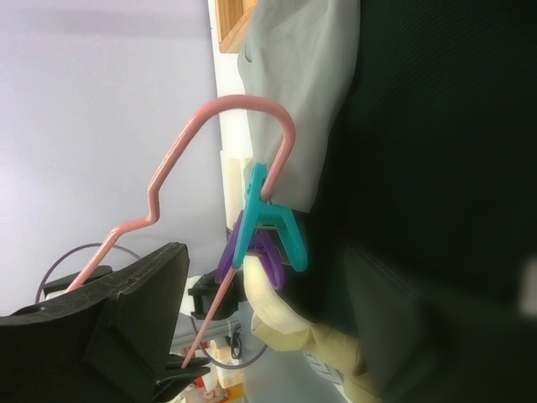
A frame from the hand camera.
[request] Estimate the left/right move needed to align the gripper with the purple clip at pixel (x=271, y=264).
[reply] right: 0.5 cm
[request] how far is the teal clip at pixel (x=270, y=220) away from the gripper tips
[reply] 1.8 cm
